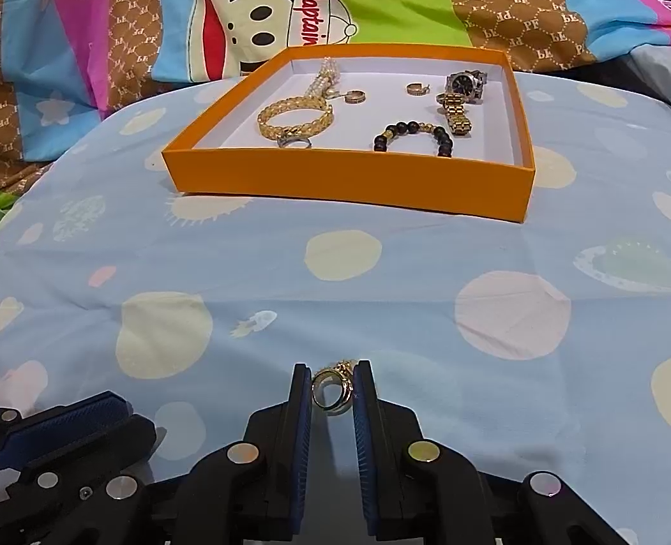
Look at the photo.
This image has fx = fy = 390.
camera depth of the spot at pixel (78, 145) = 0.36m
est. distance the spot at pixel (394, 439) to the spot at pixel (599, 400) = 0.09m
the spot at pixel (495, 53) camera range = 0.29m
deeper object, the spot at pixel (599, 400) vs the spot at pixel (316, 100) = the spot at pixel (316, 100)
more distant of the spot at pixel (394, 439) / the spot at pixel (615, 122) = the spot at pixel (615, 122)
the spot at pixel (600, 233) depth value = 0.17m
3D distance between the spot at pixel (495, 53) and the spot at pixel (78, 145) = 0.44m
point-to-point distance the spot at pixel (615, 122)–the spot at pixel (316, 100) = 0.24m
